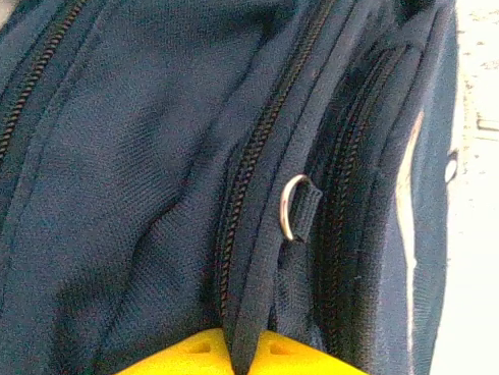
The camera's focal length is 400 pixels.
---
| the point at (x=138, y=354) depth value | 8.1cm. |
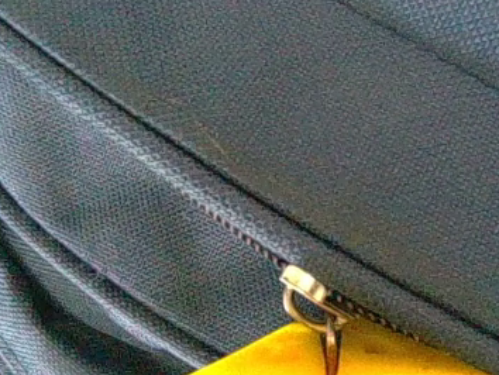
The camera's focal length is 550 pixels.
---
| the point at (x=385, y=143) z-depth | 8.6cm. |
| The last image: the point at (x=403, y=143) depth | 8.6cm. |
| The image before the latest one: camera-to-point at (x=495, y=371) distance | 62.3cm. |
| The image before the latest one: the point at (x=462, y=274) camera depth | 69.2cm. |
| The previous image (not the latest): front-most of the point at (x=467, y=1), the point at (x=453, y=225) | The point at (x=467, y=1). |
